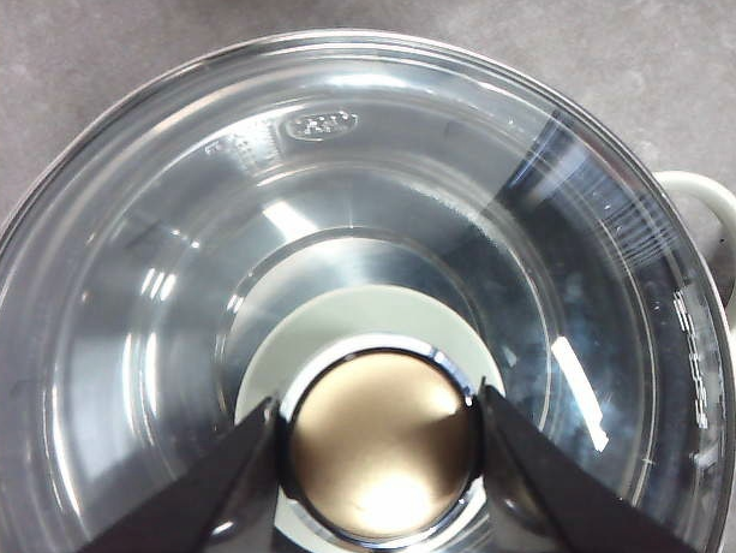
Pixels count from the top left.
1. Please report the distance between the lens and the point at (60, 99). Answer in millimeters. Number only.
312
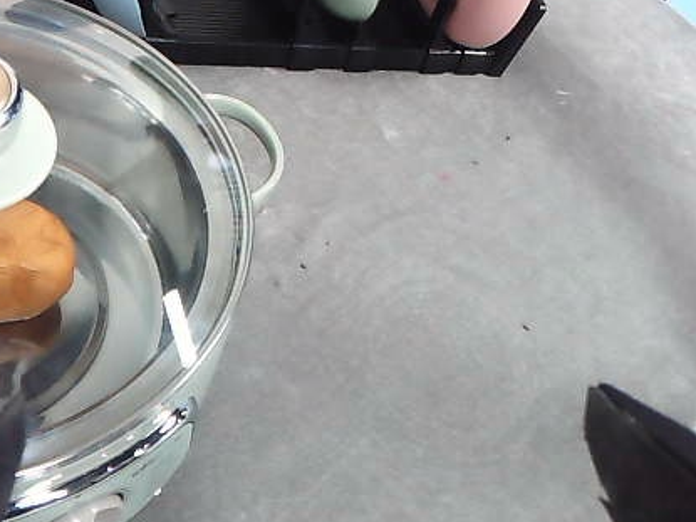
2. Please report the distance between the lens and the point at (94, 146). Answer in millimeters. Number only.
410
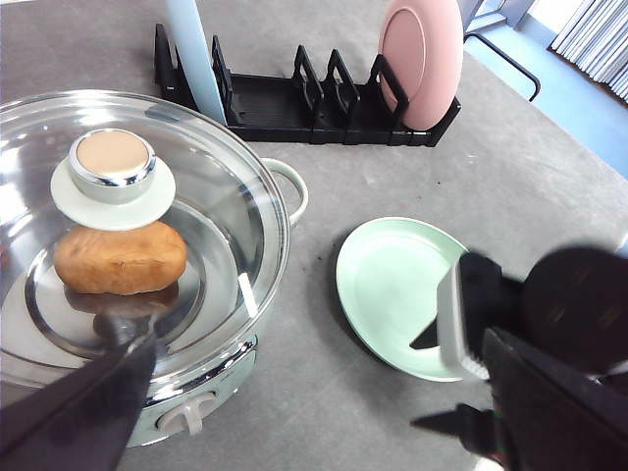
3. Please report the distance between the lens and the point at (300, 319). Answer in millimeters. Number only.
457
